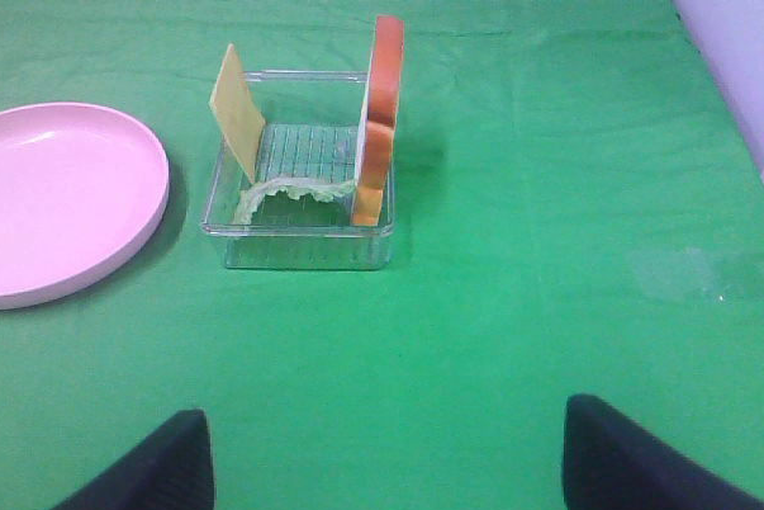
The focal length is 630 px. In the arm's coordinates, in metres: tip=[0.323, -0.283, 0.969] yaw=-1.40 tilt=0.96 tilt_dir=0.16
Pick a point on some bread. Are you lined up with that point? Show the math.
Bread: pixel (380, 121)
Spot straight below the gripper: below the image
Offset right in the image ≈ 0.009 m
Offset up in the image ≈ 0.276 m
Image right, in the arm's axes = (cos(yaw), sin(yaw)) = (cos(-1.40), sin(-1.40)) = (0.170, -0.985)
Image up, in the arm's axes = (-sin(yaw), cos(yaw)) = (0.985, 0.170)
Move = offset right * image right + offset up * image up = 0.009 * (0.170, -0.985) + 0.276 * (0.985, 0.170) = (0.273, 0.038) m
Goal = tip + move = (0.323, -0.283) + (0.273, 0.038) = (0.596, -0.245) m
Distance to move = sqrt(0.273^2 + 0.038^2) = 0.276 m
Lined up (within 0.02 m)? 0.276 >= 0.02, so no
